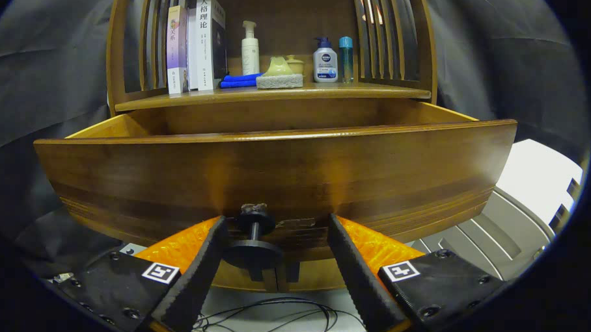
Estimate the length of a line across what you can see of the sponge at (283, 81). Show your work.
Real size: about 7.0 cm
Edge pixels: (256, 83), (302, 80)
Apparent size = sqrt((302 - 256)^2 + (83 - 80)^2) = 46 px
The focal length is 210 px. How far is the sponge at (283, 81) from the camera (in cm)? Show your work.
Depth = focal length * real size / apparent size = 210 * 7.0 / 46 = 32.0 cm
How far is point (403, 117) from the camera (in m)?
0.33
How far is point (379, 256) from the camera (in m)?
0.08
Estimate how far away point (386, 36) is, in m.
0.38
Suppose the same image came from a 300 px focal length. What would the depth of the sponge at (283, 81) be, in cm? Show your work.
Depth = focal length * real size / apparent size = 300 * 7.0 / 46 = 45.7 cm
